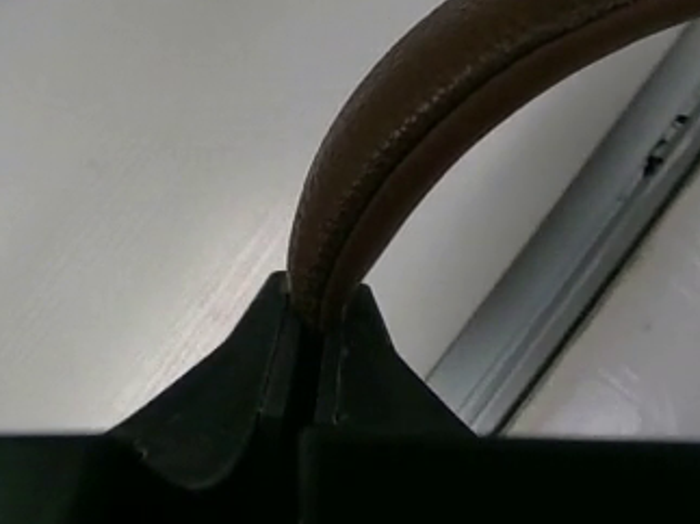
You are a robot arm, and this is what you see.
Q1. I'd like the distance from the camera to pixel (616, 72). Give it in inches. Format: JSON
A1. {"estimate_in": 15.4}

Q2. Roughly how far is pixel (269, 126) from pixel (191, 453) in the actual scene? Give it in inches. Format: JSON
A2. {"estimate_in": 13.2}

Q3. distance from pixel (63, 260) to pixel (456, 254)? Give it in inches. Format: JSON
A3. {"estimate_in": 7.3}

